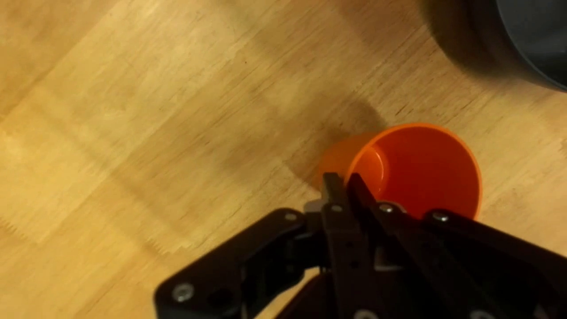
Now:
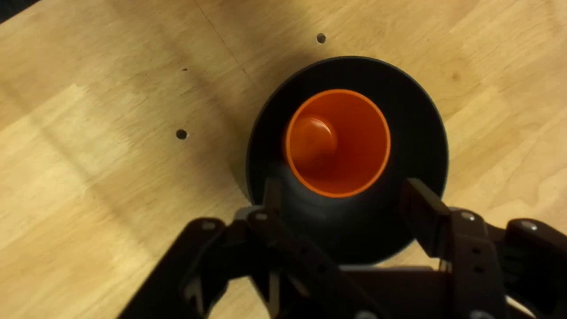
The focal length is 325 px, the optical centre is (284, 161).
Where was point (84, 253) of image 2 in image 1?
[241, 129]
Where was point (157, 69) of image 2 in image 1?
out of view
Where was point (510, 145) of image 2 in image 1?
out of view
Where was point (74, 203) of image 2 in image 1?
[224, 69]
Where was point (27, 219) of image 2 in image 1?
[176, 93]
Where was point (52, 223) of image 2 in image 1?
[204, 96]
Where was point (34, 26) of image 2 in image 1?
out of view
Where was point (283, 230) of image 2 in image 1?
on the gripper
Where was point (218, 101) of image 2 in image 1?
out of view
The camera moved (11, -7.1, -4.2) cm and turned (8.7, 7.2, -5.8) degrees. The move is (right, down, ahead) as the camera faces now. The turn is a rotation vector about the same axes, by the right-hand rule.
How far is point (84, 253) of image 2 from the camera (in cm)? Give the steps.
Match in image 1: (241, 129)
Lens distortion: small
With the camera's turn undone = (241, 129) rotated by (-8.7, -7.2, 5.8) degrees = (200, 172)
Parallax in x = 200 - 84 = 116 px
Pixels from centre = 200 - 284 = -84 px
Depth = (focal length * move right - pixels from centre * move ahead) / parallax = (325 * 11 - (-84) * (-4.2)) / 116 = (3575 - 352.8) / 116 = 3222.2 / 116 = 27.8 cm
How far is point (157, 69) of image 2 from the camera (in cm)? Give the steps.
Match in image 1: out of view, so can't triangulate
Depth by eye: about 28.0 cm
